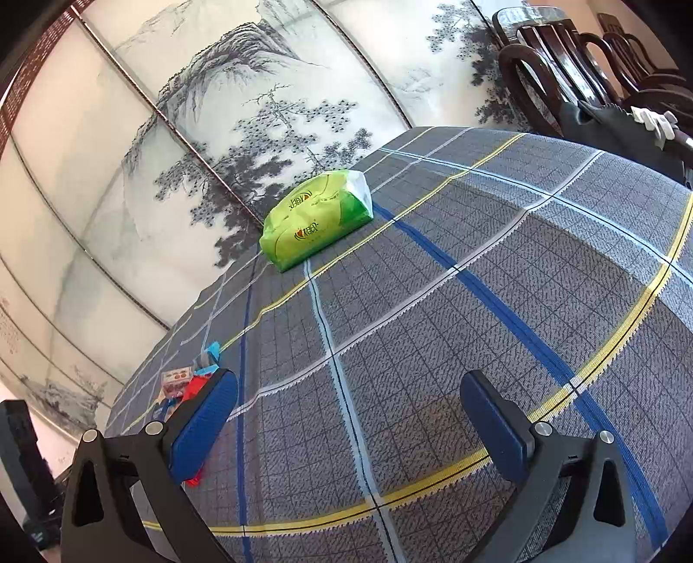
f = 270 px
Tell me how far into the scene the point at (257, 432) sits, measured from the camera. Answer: 0.174 metres.
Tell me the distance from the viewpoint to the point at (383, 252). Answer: 0.232 metres.
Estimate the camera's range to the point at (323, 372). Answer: 0.181 metres.
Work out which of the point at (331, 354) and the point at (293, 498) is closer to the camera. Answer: The point at (293, 498).
